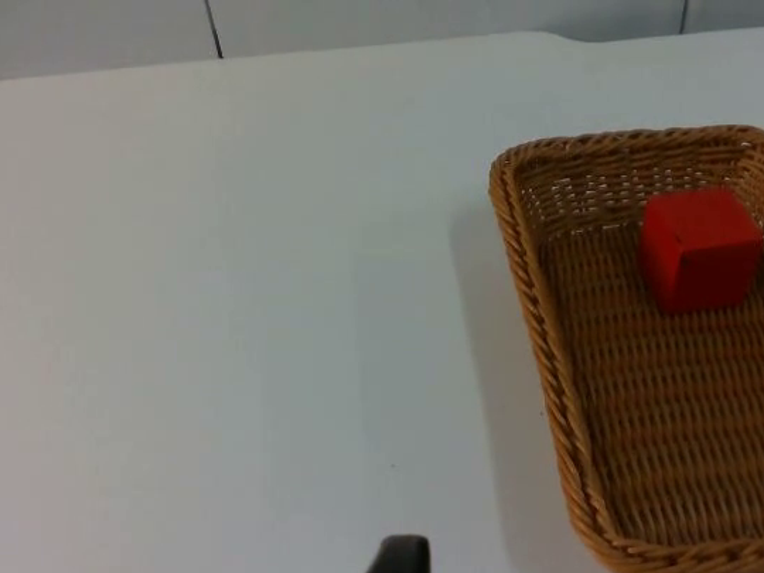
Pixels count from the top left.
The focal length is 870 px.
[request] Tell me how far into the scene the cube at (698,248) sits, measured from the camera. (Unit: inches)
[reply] About 18.6 inches
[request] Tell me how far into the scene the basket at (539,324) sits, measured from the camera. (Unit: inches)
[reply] About 17.6 inches
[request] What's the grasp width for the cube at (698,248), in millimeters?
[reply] About 69 millimeters
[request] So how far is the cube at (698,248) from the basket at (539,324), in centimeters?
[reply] About 10.2 centimeters
